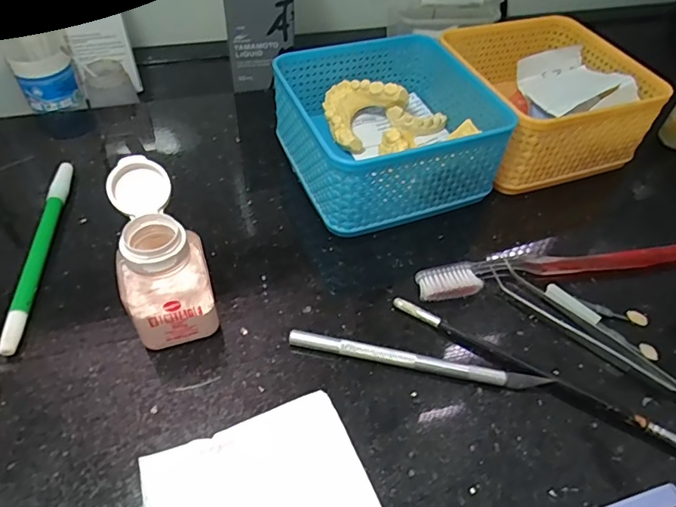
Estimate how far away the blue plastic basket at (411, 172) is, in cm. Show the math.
Edges: (276, 124), (517, 124)
True span parallel to the image plane ~ 17.1 cm
Apparent span = 517 - 276 = 241 px
Focal length ~ 490 px
Distance from the camera = focal length * true span / apparent span = 490 * 17.1 / 241 = 34.8 cm
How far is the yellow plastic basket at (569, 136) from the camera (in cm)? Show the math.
Edges: (440, 38), (673, 92)
True span parallel to the image plane ~ 18.9 cm
Apparent span = sqrt((673 - 440)**2 + (92 - 38)**2) = 239 px
Distance from the camera = focal length * true span / apparent span = 490 * 18.9 / 239 = 38.7 cm
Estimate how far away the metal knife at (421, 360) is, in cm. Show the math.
Edges: (288, 336), (540, 385)
True span parallel to the image plane ~ 13.7 cm
Apparent span = sqrt((540 - 288)**2 + (385 - 336)**2) = 257 px
Distance from the camera = focal length * true span / apparent span = 490 * 13.7 / 257 = 26.1 cm
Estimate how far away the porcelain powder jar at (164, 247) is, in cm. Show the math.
Edges: (133, 155), (179, 344)
True span parallel to the image plane ~ 10.1 cm
Apparent span = sqrt((179 - 133)**2 + (344 - 155)**2) = 195 px
Distance from the camera = focal length * true span / apparent span = 490 * 10.1 / 195 = 25.4 cm
